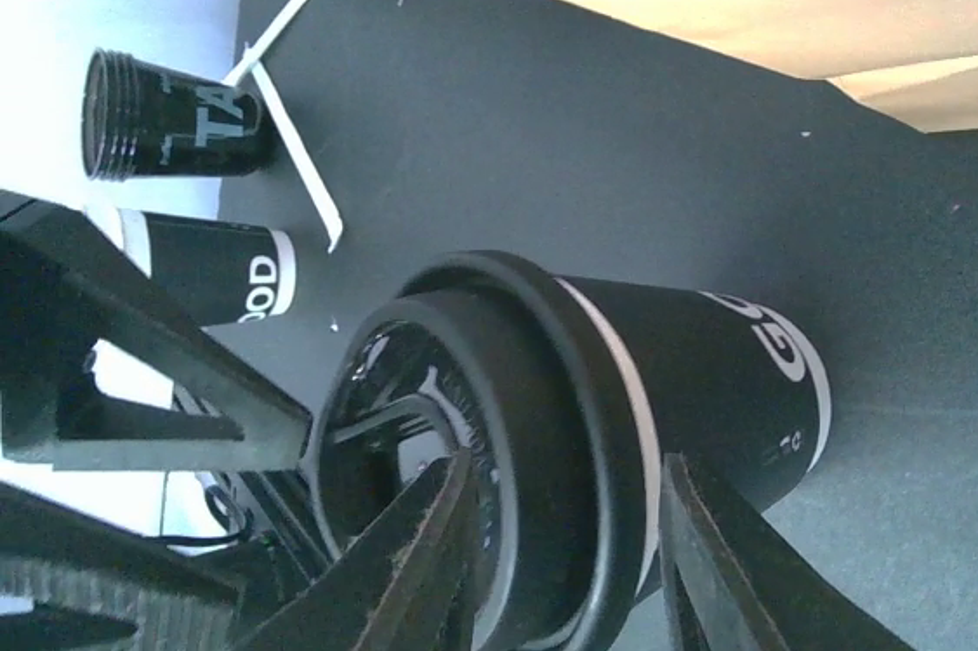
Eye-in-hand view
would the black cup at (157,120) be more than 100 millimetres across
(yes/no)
No.
